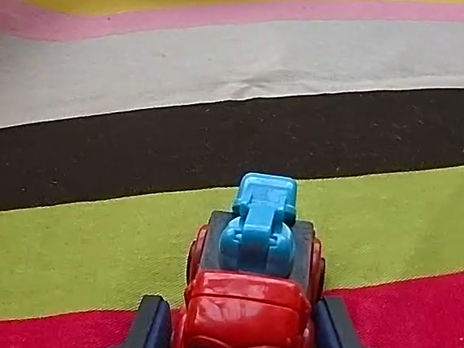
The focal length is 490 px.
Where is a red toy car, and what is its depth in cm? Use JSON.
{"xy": [244, 331], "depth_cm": 9.6}
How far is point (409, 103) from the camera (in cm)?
19.1
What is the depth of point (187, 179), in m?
0.165
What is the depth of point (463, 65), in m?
0.211
